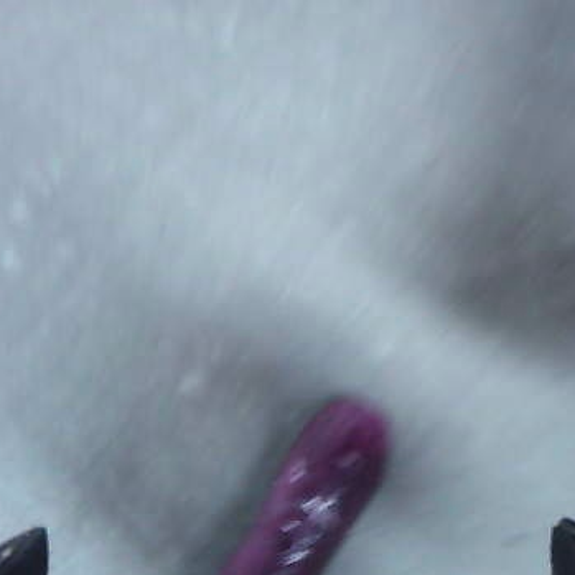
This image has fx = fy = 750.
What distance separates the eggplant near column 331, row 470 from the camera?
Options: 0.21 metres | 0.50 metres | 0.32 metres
0.32 metres
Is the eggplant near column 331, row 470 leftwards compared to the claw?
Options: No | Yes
No
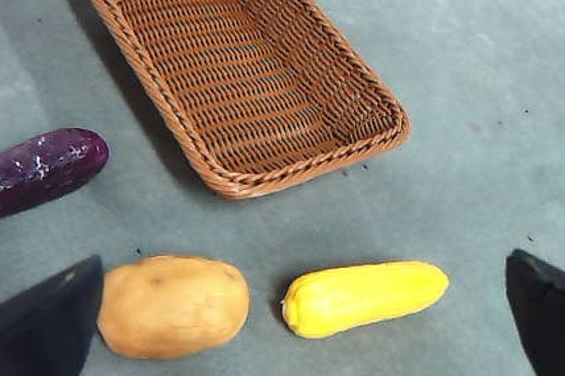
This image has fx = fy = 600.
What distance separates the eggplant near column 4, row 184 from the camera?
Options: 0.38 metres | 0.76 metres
0.38 metres
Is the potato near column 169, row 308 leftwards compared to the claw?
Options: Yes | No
Yes
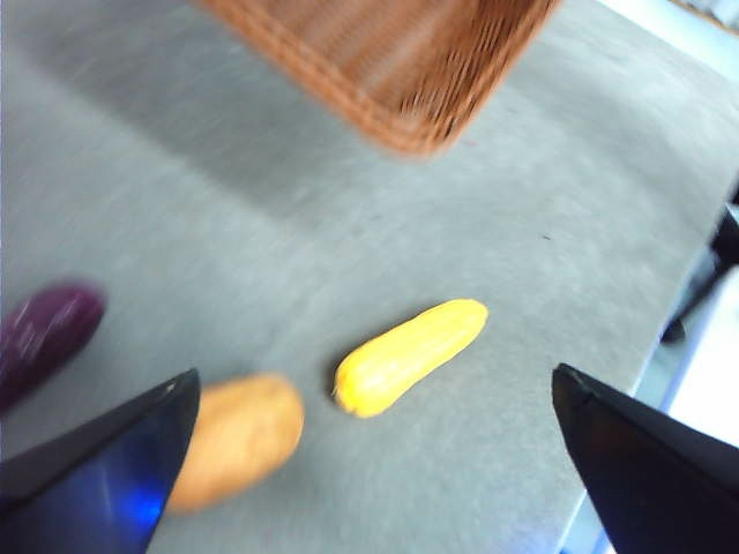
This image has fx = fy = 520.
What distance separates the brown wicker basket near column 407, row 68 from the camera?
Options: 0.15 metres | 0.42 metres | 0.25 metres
0.42 metres
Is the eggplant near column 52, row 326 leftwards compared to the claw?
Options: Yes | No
Yes
